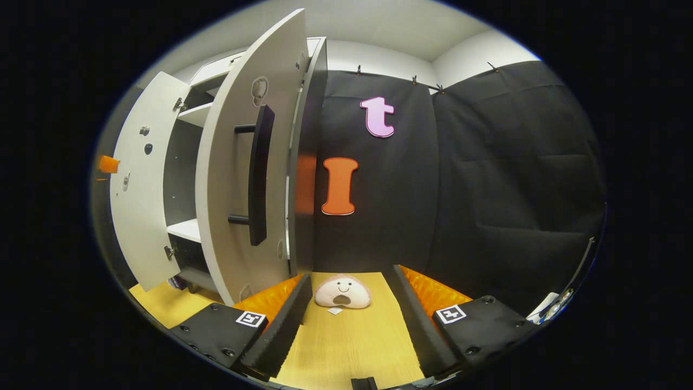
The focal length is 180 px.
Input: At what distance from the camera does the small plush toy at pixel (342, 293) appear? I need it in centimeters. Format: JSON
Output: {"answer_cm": 54.9}
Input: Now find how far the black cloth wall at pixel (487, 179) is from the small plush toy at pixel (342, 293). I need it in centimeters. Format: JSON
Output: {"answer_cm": 87.3}
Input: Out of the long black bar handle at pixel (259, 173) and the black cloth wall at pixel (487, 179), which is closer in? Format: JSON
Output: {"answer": "long black bar handle"}
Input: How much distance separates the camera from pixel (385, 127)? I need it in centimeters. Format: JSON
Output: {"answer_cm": 87.1}
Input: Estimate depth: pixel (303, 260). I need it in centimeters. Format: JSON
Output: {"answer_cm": 47.9}
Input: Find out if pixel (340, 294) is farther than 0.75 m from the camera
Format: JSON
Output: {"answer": false}
